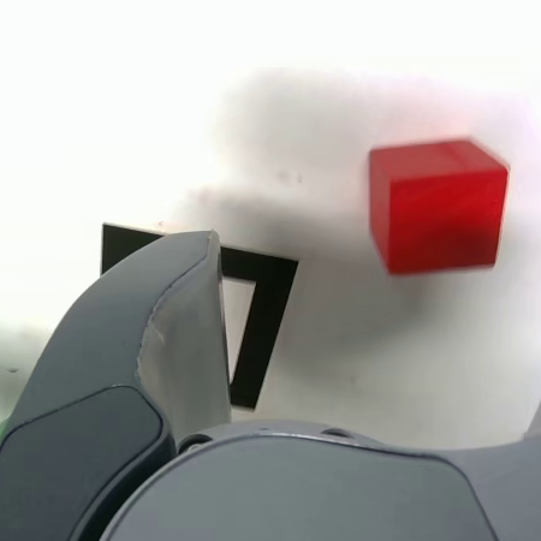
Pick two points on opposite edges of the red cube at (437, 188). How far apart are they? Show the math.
Real size ≈ 5.1 cm
Edge pixels: (434, 143), (445, 269)
Size in pixels = sqrt((445 - 434)^2 + (269 - 143)^2) = 126 px
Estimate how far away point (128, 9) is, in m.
0.180
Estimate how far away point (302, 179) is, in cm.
20.8
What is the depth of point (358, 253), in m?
0.224
